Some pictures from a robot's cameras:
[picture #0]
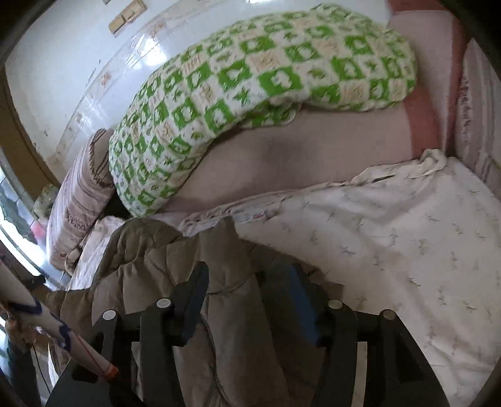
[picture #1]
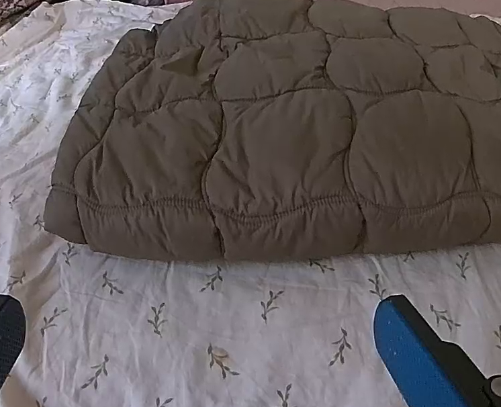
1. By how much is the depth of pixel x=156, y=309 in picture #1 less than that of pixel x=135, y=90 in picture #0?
8.9 in
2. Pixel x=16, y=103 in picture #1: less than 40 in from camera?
Yes
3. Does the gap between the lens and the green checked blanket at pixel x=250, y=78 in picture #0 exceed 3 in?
Yes
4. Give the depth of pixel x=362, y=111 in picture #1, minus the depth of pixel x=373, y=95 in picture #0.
4.1 in
